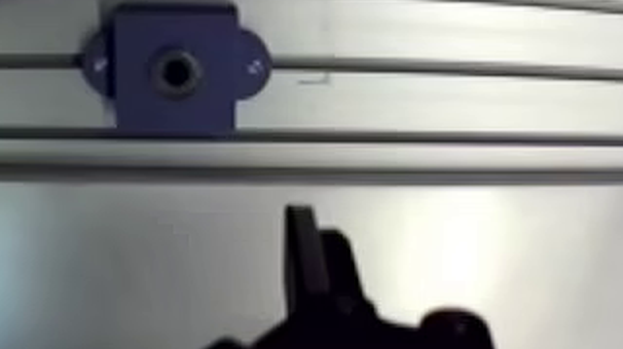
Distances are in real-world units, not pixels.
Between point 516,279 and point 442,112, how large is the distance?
0.493ft

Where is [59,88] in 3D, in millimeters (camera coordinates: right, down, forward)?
(-164, -55, 465)

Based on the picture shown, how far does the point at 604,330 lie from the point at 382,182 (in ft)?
0.825

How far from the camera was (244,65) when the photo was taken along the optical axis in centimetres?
46.3

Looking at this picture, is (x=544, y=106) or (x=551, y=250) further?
(x=551, y=250)

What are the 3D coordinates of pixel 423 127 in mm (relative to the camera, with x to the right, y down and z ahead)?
(77, -31, 507)

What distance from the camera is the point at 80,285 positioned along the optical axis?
51.4 centimetres

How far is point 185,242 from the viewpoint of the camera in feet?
1.679

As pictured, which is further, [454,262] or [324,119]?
[454,262]

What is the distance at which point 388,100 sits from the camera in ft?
1.628

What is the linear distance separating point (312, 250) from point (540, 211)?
16.79 inches

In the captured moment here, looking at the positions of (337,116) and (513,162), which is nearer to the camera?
(337,116)

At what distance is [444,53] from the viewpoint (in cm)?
48.7

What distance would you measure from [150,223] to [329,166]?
128 millimetres

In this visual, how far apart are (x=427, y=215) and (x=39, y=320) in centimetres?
29.3

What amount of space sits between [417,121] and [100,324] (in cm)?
27.2

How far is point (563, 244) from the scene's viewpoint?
54.9 centimetres

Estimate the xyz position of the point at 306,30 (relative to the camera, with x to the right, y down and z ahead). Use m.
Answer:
(-0.003, -0.091, 0.470)

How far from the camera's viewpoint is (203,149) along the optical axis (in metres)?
0.495

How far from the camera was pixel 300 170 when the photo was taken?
51.1 centimetres

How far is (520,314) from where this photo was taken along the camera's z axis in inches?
22.52
